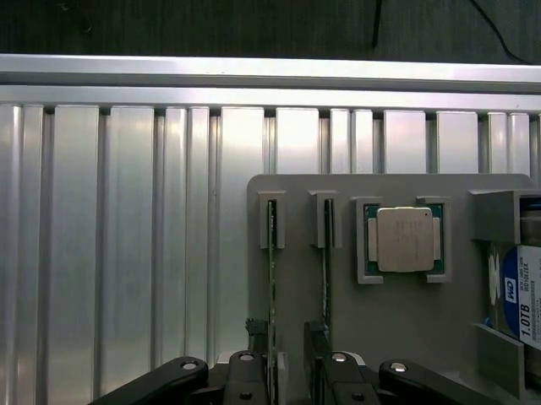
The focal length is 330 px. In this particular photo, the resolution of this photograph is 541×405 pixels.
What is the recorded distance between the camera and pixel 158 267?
23.7 centimetres

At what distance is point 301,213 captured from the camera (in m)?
0.232

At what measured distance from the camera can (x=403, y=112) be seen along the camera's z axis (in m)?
0.246

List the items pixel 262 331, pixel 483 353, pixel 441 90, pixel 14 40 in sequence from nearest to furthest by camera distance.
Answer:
pixel 262 331 < pixel 483 353 < pixel 441 90 < pixel 14 40

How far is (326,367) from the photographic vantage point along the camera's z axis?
0.101 meters

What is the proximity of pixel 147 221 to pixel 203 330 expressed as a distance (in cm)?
8.7

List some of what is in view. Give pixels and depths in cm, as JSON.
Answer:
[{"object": "ribbed tabletop", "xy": [127, 253], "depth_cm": 23.5}]

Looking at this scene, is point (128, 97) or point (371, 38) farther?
point (371, 38)

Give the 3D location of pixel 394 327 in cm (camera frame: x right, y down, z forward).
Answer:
(8.7, 8.5, 23.1)

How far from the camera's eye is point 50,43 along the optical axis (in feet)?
3.537

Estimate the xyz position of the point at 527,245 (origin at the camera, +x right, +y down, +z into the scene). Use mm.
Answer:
(154, 24, 197)

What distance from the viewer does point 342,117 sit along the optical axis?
244 millimetres

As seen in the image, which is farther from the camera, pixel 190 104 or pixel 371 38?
pixel 371 38

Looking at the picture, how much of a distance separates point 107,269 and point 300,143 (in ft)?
0.541

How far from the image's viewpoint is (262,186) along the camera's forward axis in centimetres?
23.4

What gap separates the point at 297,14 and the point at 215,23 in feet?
0.914

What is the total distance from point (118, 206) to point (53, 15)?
121.8 cm

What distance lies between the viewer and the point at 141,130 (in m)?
0.239
